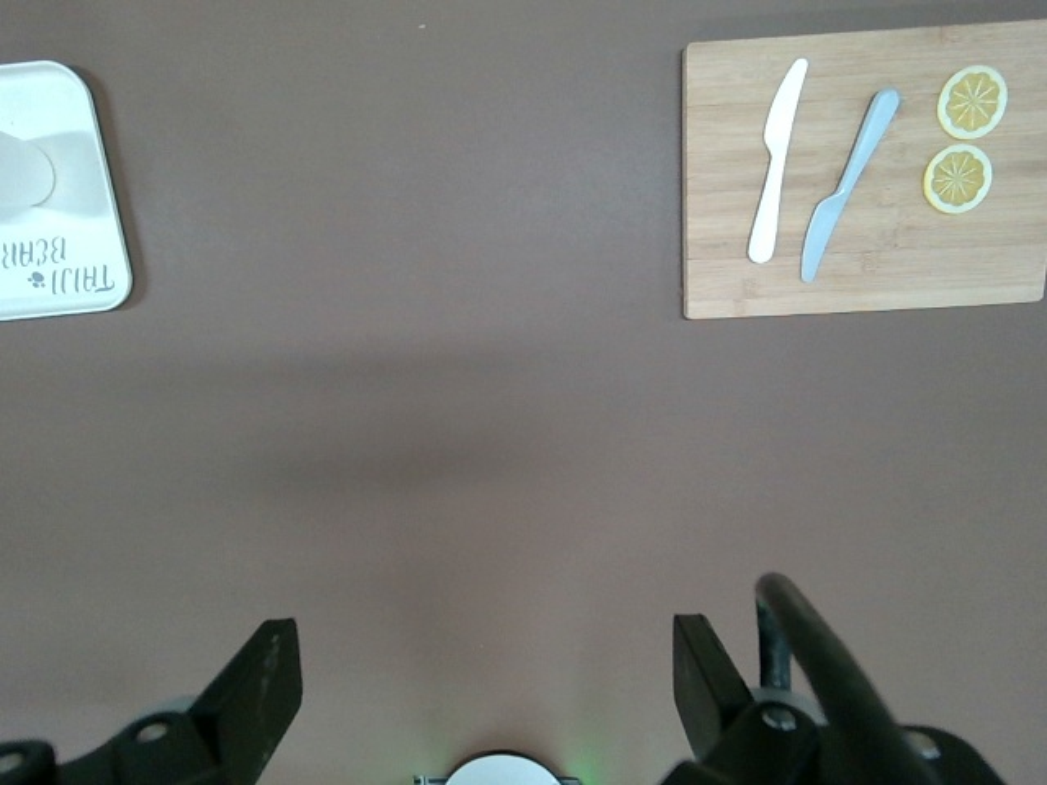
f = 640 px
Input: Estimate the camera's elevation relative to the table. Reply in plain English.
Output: It's 60.7 centimeters up.
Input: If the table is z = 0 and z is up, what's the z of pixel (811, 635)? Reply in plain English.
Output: It's 51.8 centimeters up.
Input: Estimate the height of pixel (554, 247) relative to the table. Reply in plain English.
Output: It's 0.0 centimeters up.
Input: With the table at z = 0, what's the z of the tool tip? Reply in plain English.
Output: The drop is 46.0 centimeters.
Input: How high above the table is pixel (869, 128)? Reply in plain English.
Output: Its height is 1.5 centimeters.
